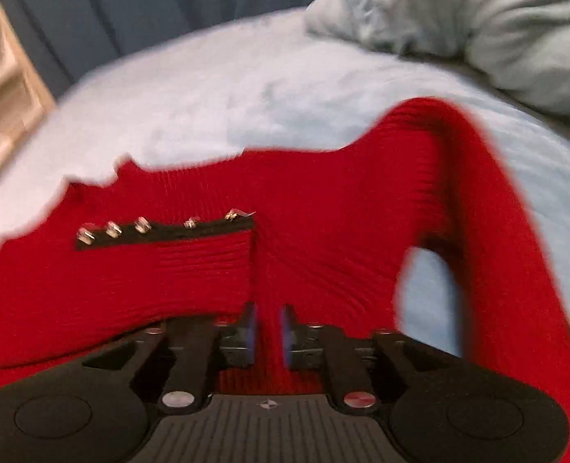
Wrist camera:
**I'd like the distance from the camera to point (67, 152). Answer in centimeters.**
53.5 cm

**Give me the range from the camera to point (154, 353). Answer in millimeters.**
74 mm

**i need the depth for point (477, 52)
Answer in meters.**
0.322 m

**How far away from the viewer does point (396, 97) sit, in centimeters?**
40.2 cm

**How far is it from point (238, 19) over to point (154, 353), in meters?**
1.131 m

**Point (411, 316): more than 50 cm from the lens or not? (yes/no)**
no

